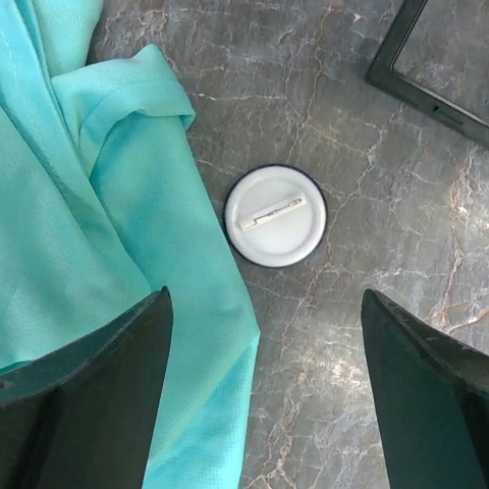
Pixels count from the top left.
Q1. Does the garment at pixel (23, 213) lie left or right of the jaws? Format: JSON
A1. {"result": "left"}

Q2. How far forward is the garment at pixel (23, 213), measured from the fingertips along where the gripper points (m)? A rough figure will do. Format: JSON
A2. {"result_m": 0.02}

